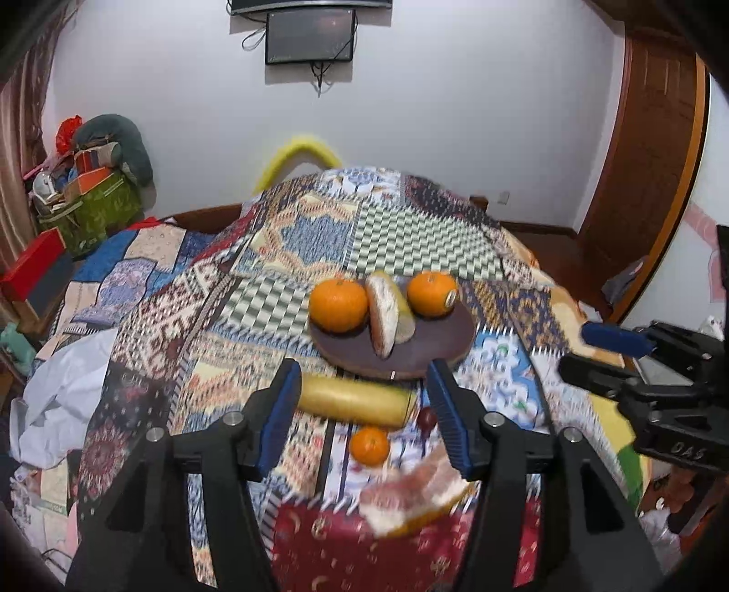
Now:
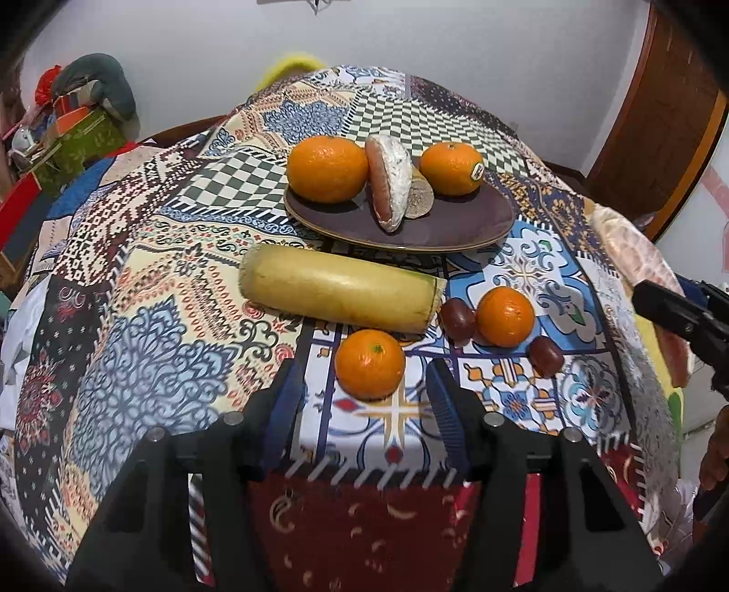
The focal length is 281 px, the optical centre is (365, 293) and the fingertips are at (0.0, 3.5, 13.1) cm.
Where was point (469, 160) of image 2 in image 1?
[444, 290]
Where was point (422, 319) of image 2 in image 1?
[401, 421]
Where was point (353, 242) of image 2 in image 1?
[359, 370]
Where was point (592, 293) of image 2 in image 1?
[538, 385]
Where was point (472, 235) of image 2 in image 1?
[440, 356]
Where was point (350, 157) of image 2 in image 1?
[354, 302]
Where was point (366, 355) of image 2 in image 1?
[367, 443]
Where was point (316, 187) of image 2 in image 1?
[331, 323]
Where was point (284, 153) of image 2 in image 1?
[301, 276]
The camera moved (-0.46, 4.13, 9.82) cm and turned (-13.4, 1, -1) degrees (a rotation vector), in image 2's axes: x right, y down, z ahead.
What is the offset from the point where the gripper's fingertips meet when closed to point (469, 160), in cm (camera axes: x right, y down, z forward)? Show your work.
Same point in image 1: (444, 290)
Lens distortion: too large to triangulate
Depth by eye ~ 21.3 cm
Right of the camera ~ 9.1 cm
Down from the camera ~ -11.6 cm
From the fingertips = (right, down, depth) - fingertips = (9.1, -11.6, 21.3) - (0.0, 3.5, 13.1) = (9.1, -15.1, 8.2) cm
Is that point where the fingertips would close? no
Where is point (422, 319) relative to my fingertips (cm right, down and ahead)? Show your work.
Same point in image 1: (401, 421)
Lens distortion: too large to triangulate
Depth by eye ~ 13.9 cm
Right of the camera = (x - centre x) * depth / focal length = (422 - 365) * 13.9 / 281 = 2.8 cm
Down from the camera = (y - centre y) * depth / focal length = (319 - 293) * 13.9 / 281 = 1.3 cm
From the fingertips = (right, down, depth) - fingertips = (2.8, 1.3, 13.9) - (0.0, 3.5, 13.1) = (2.8, -2.2, 0.8) cm
Is that point where the fingertips would close? no
